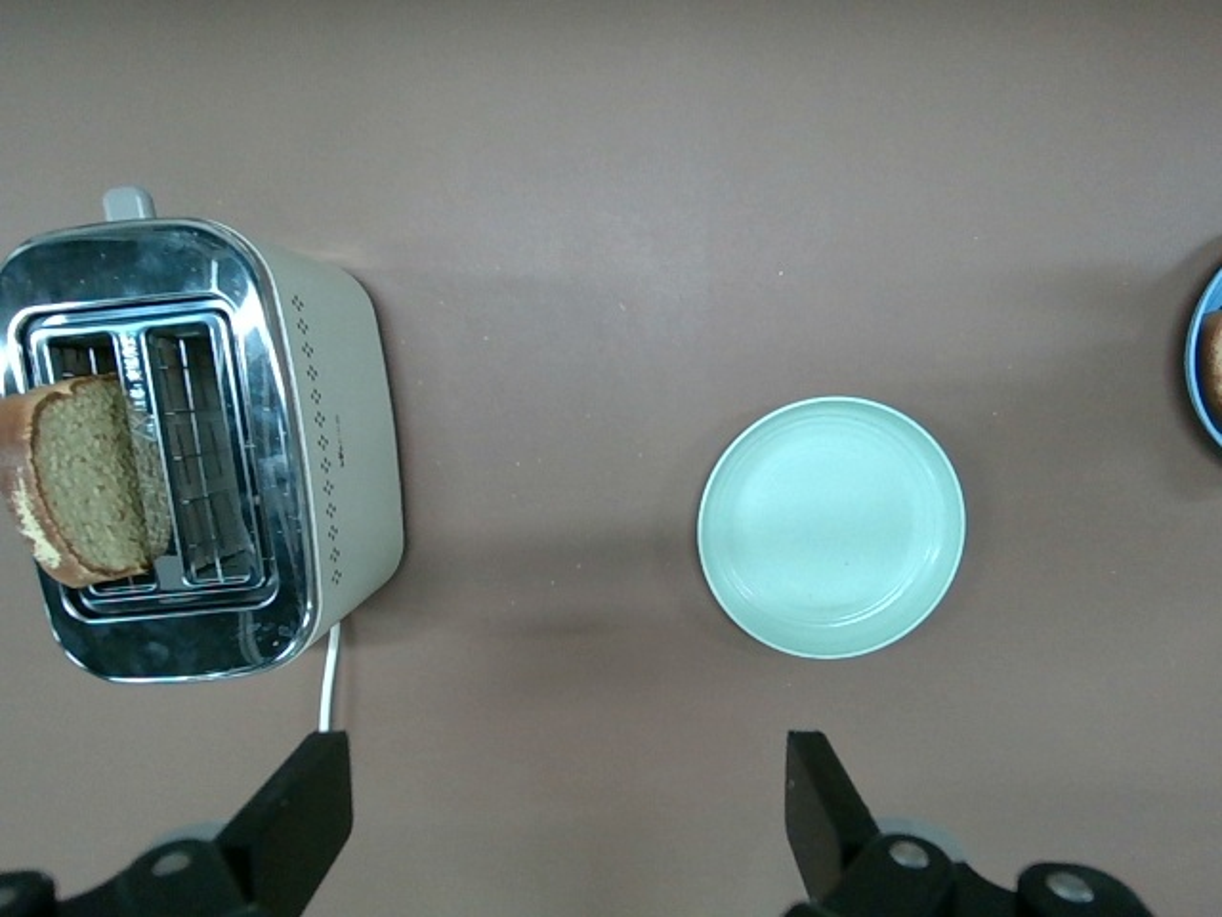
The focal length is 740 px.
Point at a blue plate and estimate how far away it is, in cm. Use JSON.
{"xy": [833, 520], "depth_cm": 56.6}
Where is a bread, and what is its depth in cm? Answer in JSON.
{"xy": [83, 482], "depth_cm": 36.7}
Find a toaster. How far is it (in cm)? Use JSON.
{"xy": [239, 342], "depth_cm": 38.0}
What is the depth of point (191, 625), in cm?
39.8
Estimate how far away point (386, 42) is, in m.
0.53
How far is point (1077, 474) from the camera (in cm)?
56.4
